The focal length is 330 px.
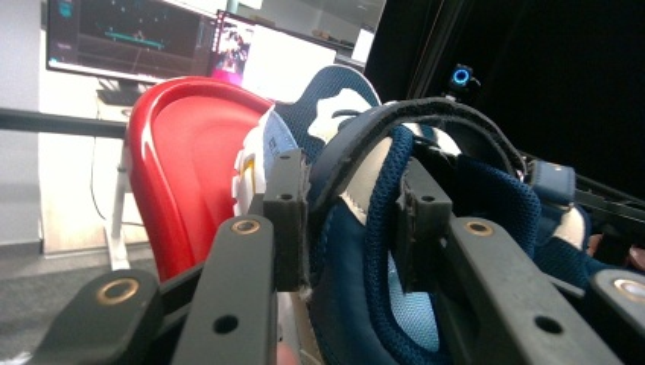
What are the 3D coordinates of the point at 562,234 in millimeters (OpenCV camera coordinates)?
(132, 29, 181)

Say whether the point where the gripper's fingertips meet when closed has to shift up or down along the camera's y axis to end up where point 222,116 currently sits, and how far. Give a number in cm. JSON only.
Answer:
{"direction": "up", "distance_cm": 4.3}

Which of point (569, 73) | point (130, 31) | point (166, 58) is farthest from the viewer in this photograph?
point (166, 58)

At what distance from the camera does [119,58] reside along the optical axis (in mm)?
1286

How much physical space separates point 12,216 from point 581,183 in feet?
6.633

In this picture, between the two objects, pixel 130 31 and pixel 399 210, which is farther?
pixel 130 31

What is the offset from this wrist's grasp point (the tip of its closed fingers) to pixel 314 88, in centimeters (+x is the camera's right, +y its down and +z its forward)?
(-0.9, -4.5, 6.8)

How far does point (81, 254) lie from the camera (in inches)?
57.84

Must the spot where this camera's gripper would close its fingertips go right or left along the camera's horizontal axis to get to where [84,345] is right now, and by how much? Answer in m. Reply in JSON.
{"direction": "left", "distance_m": 0.040}

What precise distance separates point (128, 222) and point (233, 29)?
1.129 m

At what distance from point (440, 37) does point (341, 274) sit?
1401mm

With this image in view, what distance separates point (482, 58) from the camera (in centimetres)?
131.6

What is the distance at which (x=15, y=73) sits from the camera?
3.628ft

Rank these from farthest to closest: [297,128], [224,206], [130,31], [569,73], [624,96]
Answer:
[130,31] → [569,73] → [624,96] → [224,206] → [297,128]

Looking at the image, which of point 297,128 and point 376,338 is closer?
point 376,338

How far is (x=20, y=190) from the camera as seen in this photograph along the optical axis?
124.9 cm

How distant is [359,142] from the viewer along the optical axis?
3.67 inches

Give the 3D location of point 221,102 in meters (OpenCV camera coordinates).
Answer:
(-0.074, -0.059, 0.242)

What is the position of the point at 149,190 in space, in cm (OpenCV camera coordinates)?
(-9.1, 0.4, 17.4)

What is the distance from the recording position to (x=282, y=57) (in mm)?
1713

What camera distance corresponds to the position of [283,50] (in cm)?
170.0

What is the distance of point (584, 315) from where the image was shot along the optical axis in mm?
61

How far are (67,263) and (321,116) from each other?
1.695 m

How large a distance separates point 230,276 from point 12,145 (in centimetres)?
156.1

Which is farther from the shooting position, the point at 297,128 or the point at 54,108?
the point at 54,108

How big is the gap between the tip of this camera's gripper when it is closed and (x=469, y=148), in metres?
0.046

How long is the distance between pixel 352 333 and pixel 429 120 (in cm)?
6.7
